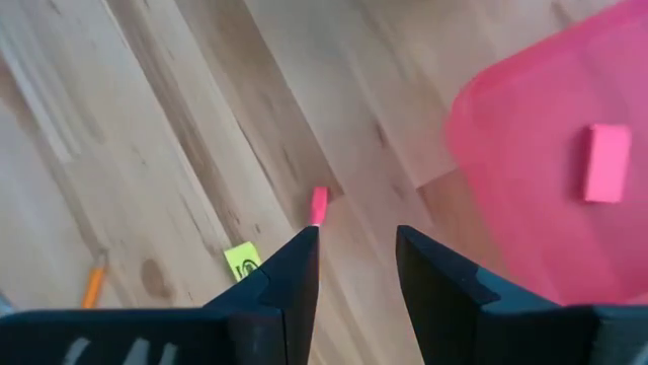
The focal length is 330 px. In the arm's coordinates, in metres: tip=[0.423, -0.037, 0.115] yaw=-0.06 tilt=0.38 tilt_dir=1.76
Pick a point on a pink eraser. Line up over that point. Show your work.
Pink eraser: pixel (611, 136)
Going straight down, the gripper lands at: (361, 212)
Error right in the picture ≈ 0.163 m
Error up in the picture ≈ 0.051 m
Picture right, in the arm's axes = (cos(yaw), sin(yaw)) = (cos(-0.06), sin(-0.06)) = (0.998, -0.060)
Picture up, in the arm's axes = (-sin(yaw), cos(yaw)) = (0.060, 0.998)
Move = error right × picture right + error up × picture up = 0.163 × (0.998, -0.060) + 0.051 × (0.060, 0.998) = (0.166, 0.041) m
Goal = tip + move = (0.423, -0.037) + (0.166, 0.041) = (0.589, 0.004) m
Distance to move = √(0.166² + 0.041²) = 0.171 m
Lined up already (within 0.02 m)? 0.171 ≥ 0.02, so no
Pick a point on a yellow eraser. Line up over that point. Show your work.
Yellow eraser: pixel (241, 257)
Going straight down, the gripper lands at: (361, 212)
Error right in the picture ≈ -0.083 m
Error up in the picture ≈ -0.032 m
Picture right, in the arm's axes = (cos(yaw), sin(yaw)) = (cos(-0.06), sin(-0.06)) = (0.998, -0.060)
Picture up, in the arm's axes = (-sin(yaw), cos(yaw)) = (0.060, 0.998)
Move = error right × picture right + error up × picture up = -0.083 × (0.998, -0.060) + (-0.032) × (0.060, 0.998) = (-0.085, -0.027) m
Goal = tip + move = (0.423, -0.037) + (-0.085, -0.027) = (0.338, -0.064) m
Distance to move = √((-0.085)² + (-0.027)²) = 0.089 m
Lined up already (within 0.02 m)? 0.089 ≥ 0.02, so no
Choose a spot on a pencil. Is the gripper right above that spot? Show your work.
Pencil: pixel (97, 273)
Going straight down, the gripper lands at: (361, 212)
Error right in the picture ≈ -0.194 m
Error up in the picture ≈ -0.047 m
Picture right, in the arm's axes = (cos(yaw), sin(yaw)) = (cos(-0.06), sin(-0.06)) = (0.998, -0.060)
Picture up, in the arm's axes = (-sin(yaw), cos(yaw)) = (0.060, 0.998)
Move = error right × picture right + error up × picture up = -0.194 × (0.998, -0.060) + (-0.047) × (0.060, 0.998) = (-0.196, -0.035) m
Goal = tip + move = (0.423, -0.037) + (-0.196, -0.035) = (0.227, -0.072) m
Distance to move = √((-0.196)² + (-0.035)²) = 0.199 m
Lined up (within 0.02 m)? 0.199 ≥ 0.02, so no
